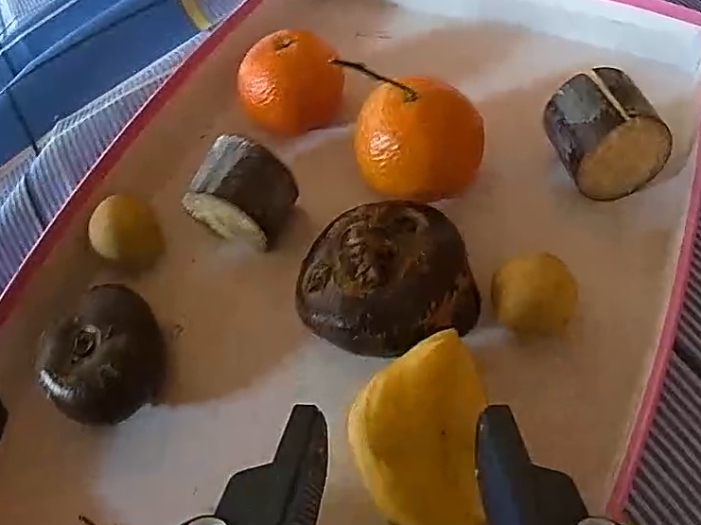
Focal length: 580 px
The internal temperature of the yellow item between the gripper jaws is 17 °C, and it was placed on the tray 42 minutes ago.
Q1. open gripper how much for the small yellowish round fruit located at x=533, y=294? No need to be exact.
A1. 25mm, roughly.

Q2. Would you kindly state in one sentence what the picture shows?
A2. The picture shows various fruits and other pieces of produce spread out on a pink-rimmed tray, with a dark gripper reaching in from the bottom.

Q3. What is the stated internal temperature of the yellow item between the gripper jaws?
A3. 17 °C.

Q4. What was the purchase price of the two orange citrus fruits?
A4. The photo cannot show their price.

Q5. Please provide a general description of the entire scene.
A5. A shallow tray with a pale interior and a pink rim holds an assortment of produce, including two orange citrus fruits, two dark-skinned cut cylindrical pieces, two dark brown rounded items, two small yellowish-brown round items and a yellow item with a pointed end. The dark jaws of a gripper are visible at the bottom, on either side of the yellow item. Striped fabric can be seen beyond the edges of the tray.

